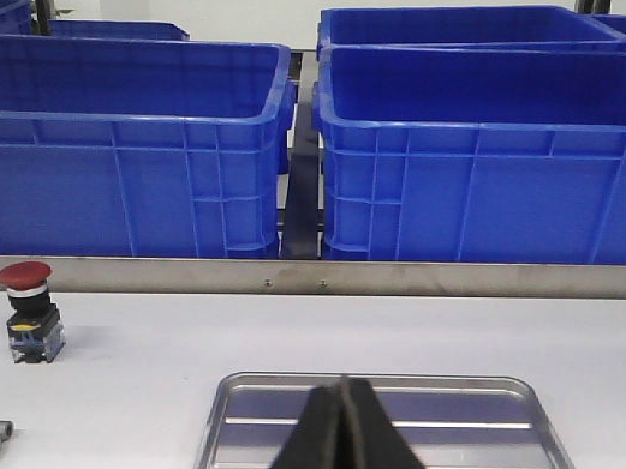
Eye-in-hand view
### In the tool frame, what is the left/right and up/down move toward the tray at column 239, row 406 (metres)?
0.069 m to the left; 0.174 m down

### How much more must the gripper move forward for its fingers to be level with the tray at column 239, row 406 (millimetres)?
267 mm

